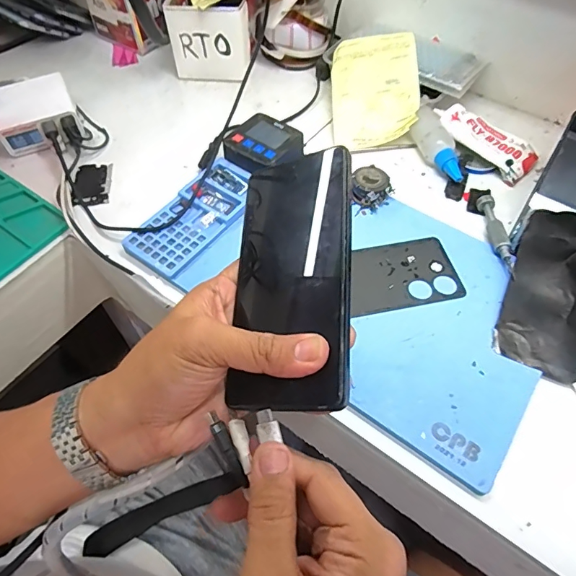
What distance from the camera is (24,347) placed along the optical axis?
477 millimetres

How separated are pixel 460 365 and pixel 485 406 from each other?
0.121 feet

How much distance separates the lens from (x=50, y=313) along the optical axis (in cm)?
48.4

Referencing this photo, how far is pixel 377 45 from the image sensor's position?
0.55 meters

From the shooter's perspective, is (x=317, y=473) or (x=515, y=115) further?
(x=515, y=115)

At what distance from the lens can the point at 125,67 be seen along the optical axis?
62.6 cm

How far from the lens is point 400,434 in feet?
1.10

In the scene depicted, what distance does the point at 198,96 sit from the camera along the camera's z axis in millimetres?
605

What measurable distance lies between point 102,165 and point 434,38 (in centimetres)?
45.3

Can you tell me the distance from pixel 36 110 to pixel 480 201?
1.637 ft

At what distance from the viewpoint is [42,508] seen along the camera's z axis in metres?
0.28

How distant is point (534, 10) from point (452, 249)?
31.0 cm

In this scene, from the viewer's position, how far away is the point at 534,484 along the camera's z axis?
32.2 centimetres

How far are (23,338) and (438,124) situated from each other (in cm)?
51.8

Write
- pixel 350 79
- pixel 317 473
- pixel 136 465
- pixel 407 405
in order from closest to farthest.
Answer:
pixel 317 473, pixel 136 465, pixel 407 405, pixel 350 79

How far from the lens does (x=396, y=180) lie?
50.2cm

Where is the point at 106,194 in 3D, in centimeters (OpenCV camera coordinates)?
(-19.9, -10.3, 48.1)

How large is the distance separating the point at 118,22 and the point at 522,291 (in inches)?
24.51

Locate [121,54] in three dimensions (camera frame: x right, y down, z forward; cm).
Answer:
(-24.1, -33.8, 63.4)

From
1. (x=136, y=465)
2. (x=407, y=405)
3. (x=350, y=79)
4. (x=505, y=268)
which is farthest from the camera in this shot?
(x=350, y=79)

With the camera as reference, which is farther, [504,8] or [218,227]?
[504,8]

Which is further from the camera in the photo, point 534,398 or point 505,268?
point 505,268

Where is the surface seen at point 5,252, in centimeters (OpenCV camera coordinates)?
(-28.0, -3.5, 43.4)
